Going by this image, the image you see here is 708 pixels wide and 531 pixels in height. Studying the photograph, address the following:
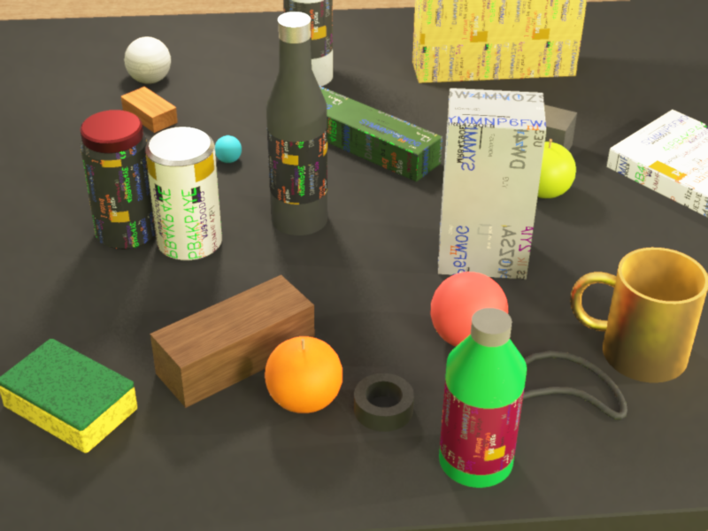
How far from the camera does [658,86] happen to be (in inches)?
56.10

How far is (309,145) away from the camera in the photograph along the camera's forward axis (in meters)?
1.111

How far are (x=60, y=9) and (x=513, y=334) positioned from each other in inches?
111.07

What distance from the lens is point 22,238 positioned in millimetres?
1169

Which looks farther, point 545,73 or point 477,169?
point 545,73

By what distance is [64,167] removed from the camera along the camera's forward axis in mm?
1271

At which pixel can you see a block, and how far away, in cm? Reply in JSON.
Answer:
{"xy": [150, 109], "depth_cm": 133.1}

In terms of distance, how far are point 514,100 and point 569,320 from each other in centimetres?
21.5

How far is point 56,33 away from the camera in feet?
4.994

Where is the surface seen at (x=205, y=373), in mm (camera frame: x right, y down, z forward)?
(-128, 93, 975)

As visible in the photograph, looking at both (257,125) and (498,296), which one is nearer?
(498,296)

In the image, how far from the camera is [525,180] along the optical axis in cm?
105.0

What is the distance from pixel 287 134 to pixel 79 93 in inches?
16.34

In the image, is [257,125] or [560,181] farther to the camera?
[257,125]

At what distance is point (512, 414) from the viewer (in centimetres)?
87.5

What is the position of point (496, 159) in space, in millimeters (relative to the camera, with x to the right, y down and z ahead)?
(131, -97, 1038)

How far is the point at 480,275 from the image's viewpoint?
1021mm

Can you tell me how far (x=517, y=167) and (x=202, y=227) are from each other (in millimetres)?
315
